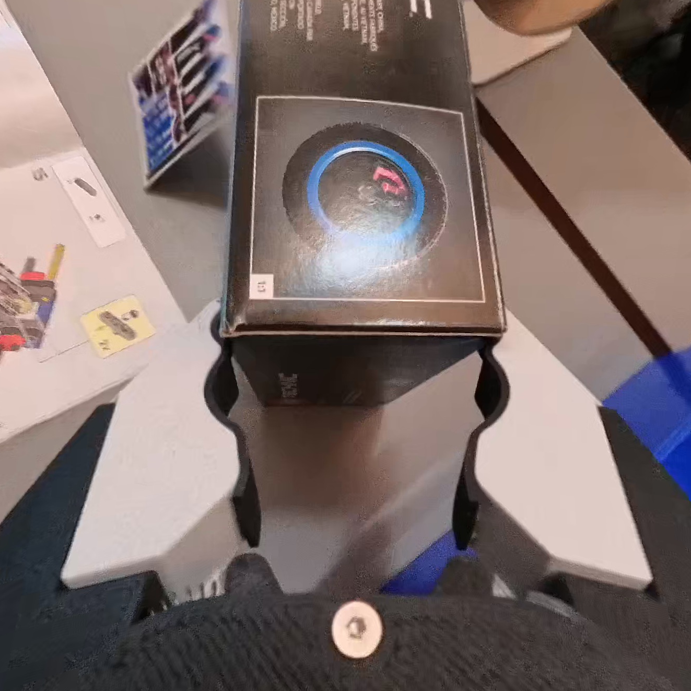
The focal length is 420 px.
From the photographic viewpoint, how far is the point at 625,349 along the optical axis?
0.296 m

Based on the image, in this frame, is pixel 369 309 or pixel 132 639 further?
pixel 369 309

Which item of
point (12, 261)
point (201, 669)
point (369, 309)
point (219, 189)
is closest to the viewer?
point (201, 669)

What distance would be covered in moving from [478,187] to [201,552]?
0.107m

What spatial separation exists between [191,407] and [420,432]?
0.591ft

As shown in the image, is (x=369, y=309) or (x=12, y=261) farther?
(x=12, y=261)

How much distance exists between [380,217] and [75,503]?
8.7cm

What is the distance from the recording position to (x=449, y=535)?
22.8 centimetres

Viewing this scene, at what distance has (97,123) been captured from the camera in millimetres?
249

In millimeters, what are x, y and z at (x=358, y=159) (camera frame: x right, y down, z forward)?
(4, -50, 111)

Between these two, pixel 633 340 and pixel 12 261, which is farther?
pixel 633 340

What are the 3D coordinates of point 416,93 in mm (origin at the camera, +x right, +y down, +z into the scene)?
(21, -73, 119)

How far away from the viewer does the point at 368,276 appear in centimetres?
10.3

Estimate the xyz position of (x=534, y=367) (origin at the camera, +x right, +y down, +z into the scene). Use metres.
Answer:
(0.044, 0.005, 0.097)

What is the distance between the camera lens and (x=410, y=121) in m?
0.116

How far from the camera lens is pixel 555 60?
1.172 ft

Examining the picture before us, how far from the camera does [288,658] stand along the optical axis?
0.048 m

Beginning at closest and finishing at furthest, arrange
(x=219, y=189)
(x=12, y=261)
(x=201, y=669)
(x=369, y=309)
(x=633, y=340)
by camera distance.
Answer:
1. (x=201, y=669)
2. (x=369, y=309)
3. (x=12, y=261)
4. (x=219, y=189)
5. (x=633, y=340)

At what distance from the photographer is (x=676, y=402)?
0.625ft

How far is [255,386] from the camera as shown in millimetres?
167

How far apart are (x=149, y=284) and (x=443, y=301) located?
18.4cm

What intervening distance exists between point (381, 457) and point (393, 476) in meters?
0.012

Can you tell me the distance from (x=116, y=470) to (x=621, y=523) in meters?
0.084
